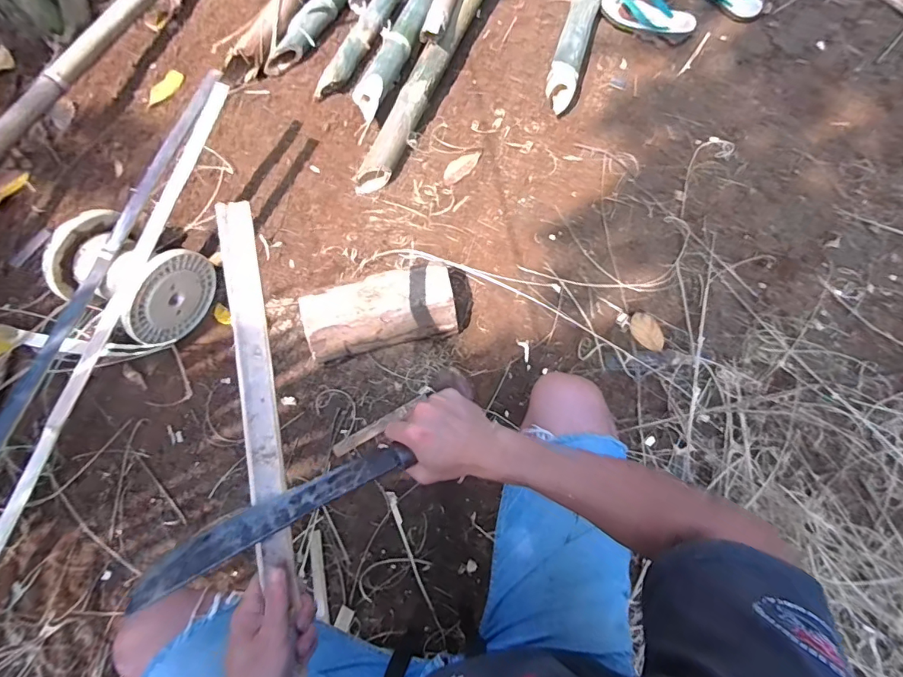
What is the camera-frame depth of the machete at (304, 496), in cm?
48.1
